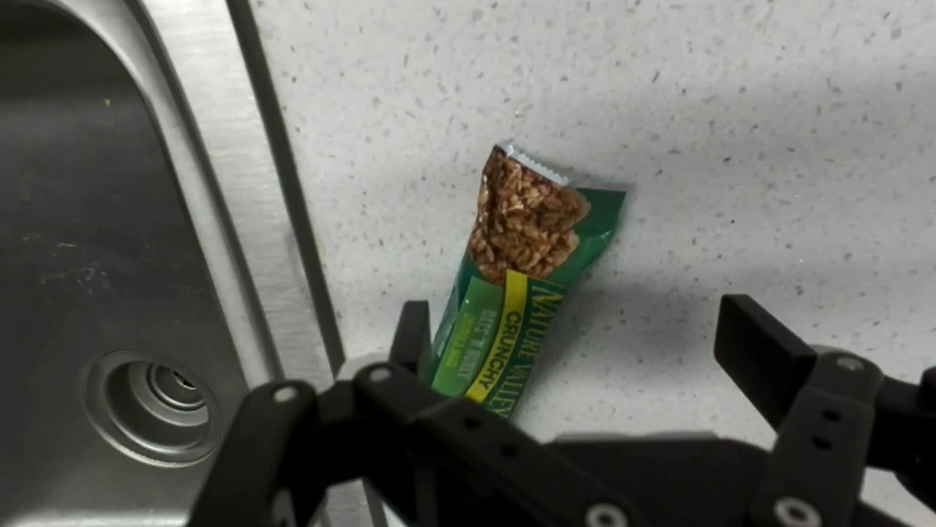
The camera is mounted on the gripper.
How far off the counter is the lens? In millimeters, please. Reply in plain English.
The camera is at 191 mm.
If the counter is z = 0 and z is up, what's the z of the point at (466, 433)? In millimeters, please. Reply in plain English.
It's 123 mm up.
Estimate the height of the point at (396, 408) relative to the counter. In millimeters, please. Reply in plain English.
Its height is 112 mm.
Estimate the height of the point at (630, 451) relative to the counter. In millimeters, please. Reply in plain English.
It's 120 mm up.
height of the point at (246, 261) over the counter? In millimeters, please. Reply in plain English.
It's 0 mm up.
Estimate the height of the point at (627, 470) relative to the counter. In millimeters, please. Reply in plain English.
Its height is 124 mm.
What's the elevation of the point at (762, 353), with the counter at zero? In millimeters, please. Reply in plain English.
Its height is 73 mm.
